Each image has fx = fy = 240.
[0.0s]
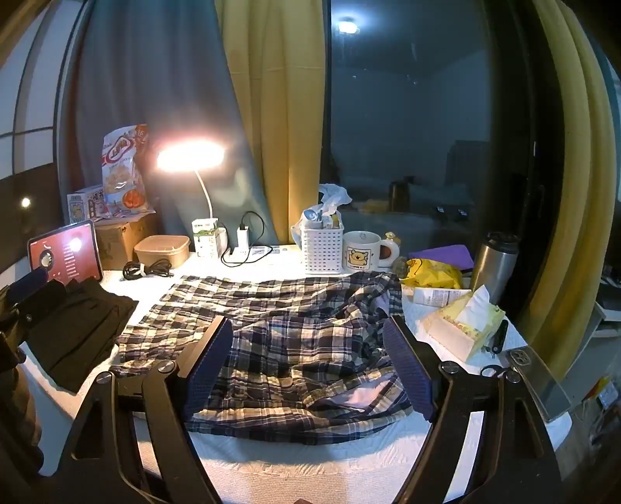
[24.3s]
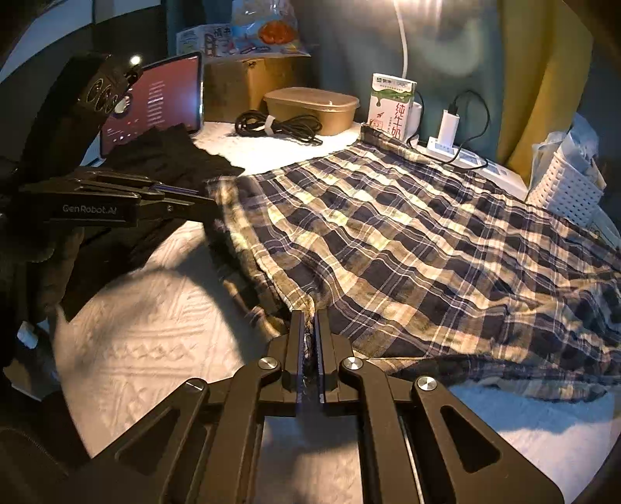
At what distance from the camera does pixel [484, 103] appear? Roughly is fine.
9 in from the camera.
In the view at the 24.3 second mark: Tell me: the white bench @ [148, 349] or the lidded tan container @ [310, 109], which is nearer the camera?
The white bench is closest.
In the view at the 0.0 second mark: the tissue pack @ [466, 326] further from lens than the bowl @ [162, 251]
no
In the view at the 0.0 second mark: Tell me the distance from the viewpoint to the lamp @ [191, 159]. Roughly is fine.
The lamp @ [191, 159] sits about 19 in away.
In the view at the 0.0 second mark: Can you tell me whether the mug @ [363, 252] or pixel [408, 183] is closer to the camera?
The nearer one is the mug @ [363, 252].
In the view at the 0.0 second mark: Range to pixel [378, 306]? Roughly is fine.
Looks like 16 in.
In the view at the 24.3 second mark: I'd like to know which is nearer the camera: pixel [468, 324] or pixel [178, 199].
Pixel [468, 324] is nearer the lens.
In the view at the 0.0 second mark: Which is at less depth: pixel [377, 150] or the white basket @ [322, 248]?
Pretty sure it's the white basket @ [322, 248].
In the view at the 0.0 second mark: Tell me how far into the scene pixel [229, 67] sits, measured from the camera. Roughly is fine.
Roughly 16 in.
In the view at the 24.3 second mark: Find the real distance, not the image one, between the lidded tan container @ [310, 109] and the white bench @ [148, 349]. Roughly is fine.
Estimated: 15 in.
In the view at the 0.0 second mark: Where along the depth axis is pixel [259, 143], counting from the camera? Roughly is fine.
22 in or so.
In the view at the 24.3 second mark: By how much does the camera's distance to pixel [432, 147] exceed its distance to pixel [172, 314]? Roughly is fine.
Something like 6 in.
